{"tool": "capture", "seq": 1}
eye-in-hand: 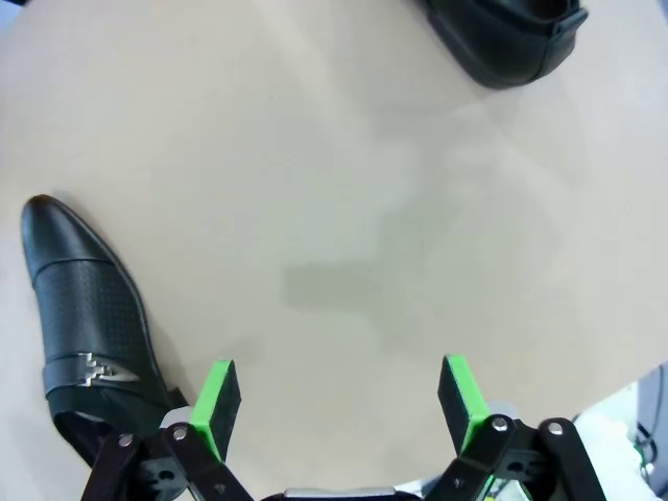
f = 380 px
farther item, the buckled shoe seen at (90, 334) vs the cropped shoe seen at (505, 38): the buckled shoe
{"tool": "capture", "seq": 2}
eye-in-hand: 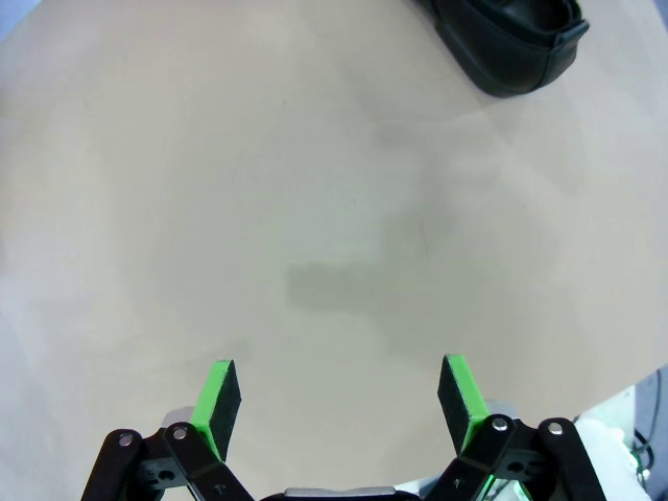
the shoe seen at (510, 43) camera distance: 167 mm
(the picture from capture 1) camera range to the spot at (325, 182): 253 mm
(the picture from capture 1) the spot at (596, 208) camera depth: 241 mm
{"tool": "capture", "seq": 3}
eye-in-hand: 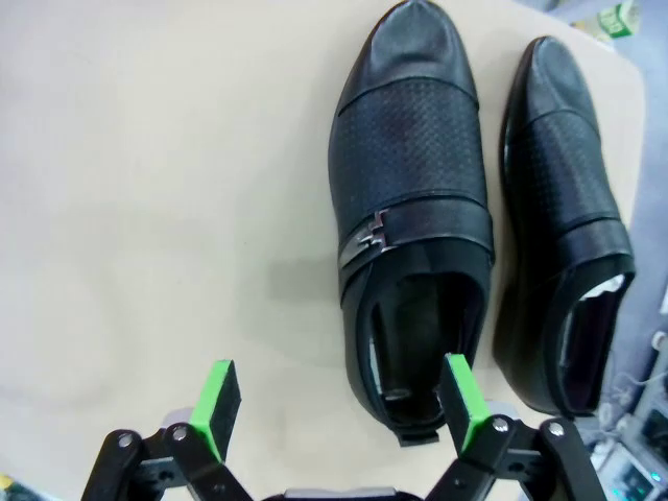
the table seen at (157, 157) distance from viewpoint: 238 mm
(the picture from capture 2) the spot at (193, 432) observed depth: 94 mm
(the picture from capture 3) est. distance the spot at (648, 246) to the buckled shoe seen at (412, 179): 1736 mm
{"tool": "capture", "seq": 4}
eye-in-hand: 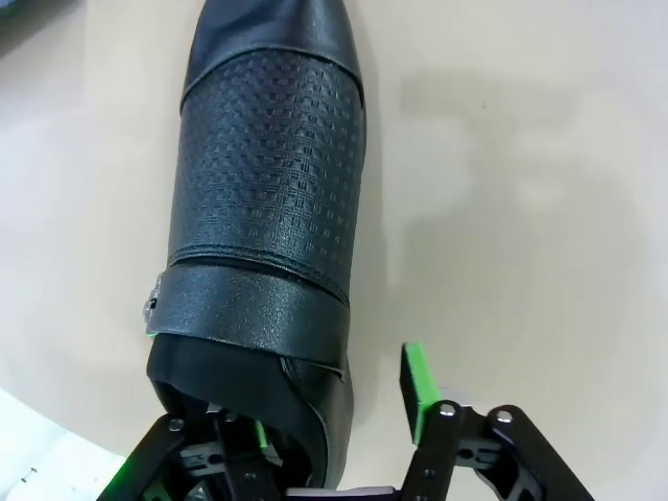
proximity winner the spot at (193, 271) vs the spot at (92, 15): the spot at (193, 271)
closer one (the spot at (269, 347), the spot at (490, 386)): the spot at (269, 347)
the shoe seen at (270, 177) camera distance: 113 mm
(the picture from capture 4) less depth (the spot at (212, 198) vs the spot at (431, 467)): the spot at (431, 467)
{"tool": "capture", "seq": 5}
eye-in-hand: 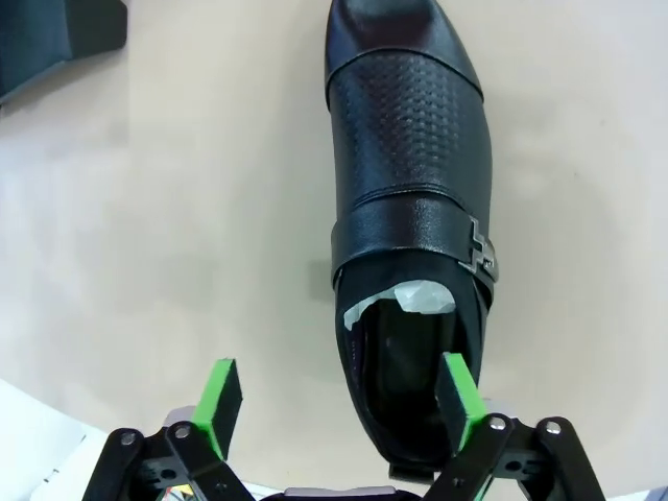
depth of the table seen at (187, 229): 266 mm
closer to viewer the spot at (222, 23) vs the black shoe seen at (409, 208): the black shoe seen at (409, 208)
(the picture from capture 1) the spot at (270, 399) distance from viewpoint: 290 mm
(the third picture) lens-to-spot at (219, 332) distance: 273 mm
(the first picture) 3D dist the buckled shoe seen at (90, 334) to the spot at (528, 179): 333 mm
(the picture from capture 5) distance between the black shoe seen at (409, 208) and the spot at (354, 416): 198 mm
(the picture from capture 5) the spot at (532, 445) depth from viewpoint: 84 mm
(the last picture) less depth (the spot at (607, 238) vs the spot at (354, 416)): the spot at (607, 238)
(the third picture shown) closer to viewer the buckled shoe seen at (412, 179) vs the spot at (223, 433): the spot at (223, 433)
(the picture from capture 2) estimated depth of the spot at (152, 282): 285 mm
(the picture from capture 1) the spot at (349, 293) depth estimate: 268 mm
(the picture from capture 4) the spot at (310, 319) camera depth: 109 mm
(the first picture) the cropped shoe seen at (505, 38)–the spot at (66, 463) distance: 598 mm
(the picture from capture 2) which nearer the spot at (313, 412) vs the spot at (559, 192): the spot at (559, 192)
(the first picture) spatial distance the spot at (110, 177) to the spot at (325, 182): 175 mm
